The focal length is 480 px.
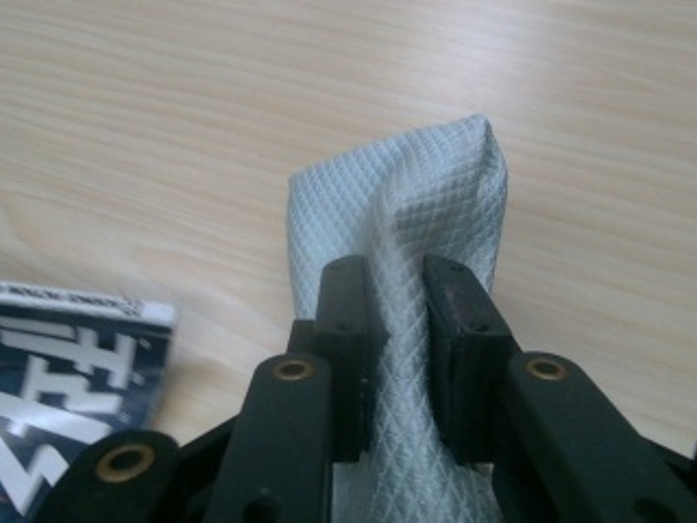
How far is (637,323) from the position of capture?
0.567ft

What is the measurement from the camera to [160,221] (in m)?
0.207

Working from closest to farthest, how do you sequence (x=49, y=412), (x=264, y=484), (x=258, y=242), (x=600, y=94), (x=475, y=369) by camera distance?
(x=264, y=484) < (x=475, y=369) < (x=49, y=412) < (x=258, y=242) < (x=600, y=94)

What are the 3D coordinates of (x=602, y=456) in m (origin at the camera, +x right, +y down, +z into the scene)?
(0.029, 0.022, 0.053)

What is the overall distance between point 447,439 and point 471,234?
53 mm

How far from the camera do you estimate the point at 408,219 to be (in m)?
0.100

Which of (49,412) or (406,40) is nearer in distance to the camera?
(49,412)

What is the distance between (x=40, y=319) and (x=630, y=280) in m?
0.222

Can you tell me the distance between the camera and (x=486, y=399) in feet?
0.251

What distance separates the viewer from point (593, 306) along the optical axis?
0.177 metres

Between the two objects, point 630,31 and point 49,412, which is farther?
point 630,31

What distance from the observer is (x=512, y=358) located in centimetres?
7.4

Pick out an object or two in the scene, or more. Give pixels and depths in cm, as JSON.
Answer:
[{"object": "pale cloth", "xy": [401, 219], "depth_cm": 10.0}]

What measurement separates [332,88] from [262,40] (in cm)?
5.8

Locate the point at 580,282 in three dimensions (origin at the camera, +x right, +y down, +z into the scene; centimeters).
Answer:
(9.0, 0.8, 18.2)

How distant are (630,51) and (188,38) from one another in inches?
9.51

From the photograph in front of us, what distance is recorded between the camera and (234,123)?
234 mm

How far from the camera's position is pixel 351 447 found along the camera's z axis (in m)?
0.078
